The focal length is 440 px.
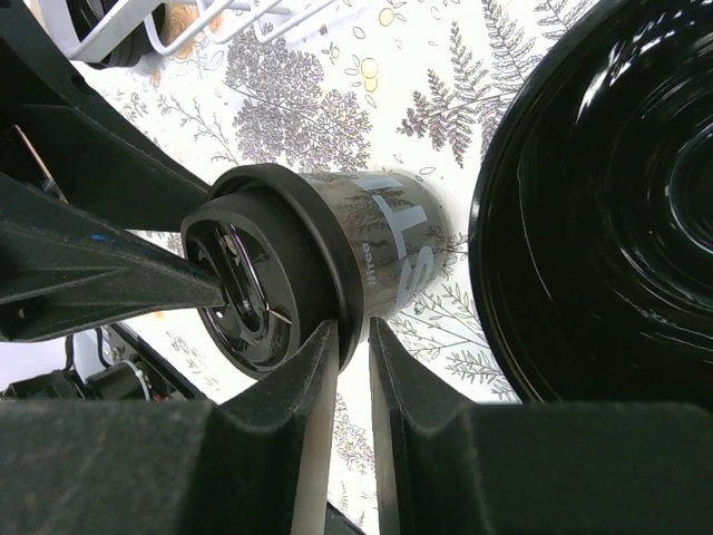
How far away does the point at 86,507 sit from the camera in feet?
0.096

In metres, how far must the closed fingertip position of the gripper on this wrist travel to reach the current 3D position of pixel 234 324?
0.055

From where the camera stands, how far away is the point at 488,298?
8.5 cm

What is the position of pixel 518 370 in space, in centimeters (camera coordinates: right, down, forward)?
(3.2, 1.9, 8.6)

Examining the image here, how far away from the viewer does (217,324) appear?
0.184 metres

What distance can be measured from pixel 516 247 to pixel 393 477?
0.052 metres

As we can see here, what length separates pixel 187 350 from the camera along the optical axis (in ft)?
1.480

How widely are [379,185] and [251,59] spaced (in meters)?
0.151

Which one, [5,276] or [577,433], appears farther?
[5,276]

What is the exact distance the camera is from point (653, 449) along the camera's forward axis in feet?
0.104

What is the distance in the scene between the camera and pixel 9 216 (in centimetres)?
12.5

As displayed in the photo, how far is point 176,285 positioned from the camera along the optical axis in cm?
15.9

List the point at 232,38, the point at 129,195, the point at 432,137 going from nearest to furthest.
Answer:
the point at 129,195
the point at 432,137
the point at 232,38

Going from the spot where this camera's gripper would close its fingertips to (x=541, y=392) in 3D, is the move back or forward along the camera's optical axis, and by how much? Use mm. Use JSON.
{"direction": "back", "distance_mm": 63}

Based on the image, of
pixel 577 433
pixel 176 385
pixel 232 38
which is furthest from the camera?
pixel 176 385

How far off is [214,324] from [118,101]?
12.76 inches

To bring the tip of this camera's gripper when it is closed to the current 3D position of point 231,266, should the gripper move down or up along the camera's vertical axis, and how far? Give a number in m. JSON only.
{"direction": "up", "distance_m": 0.021}

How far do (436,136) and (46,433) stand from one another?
20.1 centimetres

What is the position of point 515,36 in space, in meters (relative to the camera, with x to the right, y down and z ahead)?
(0.063, -0.094, 0.173)

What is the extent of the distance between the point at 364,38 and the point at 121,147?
5.02 inches

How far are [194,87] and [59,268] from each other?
22.6 centimetres

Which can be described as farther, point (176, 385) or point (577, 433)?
point (176, 385)

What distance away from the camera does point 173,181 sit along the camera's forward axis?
17.8 cm

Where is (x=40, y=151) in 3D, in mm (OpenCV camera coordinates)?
(-123, -47, 168)

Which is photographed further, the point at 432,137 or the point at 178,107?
the point at 178,107

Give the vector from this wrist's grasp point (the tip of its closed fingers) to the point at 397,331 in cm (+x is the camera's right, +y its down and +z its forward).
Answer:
(2.5, 1.6, 10.9)

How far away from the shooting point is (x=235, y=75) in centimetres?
28.7
